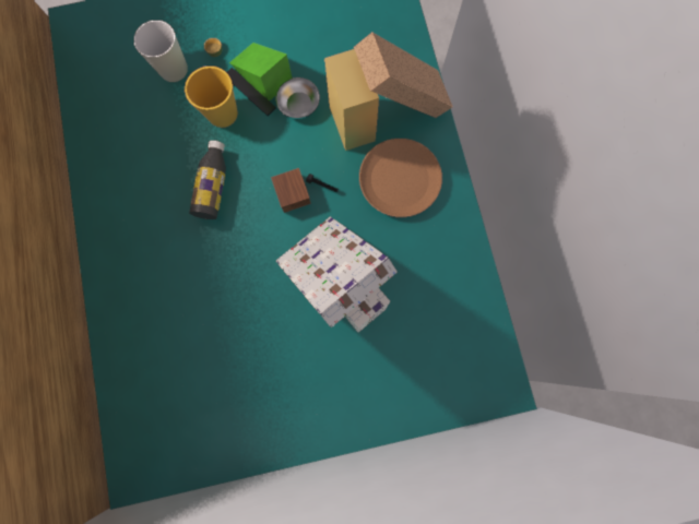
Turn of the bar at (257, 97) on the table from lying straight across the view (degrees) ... 44
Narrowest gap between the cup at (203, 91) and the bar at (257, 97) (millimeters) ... 28
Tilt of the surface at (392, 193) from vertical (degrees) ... 90
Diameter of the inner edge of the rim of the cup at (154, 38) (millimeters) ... 75
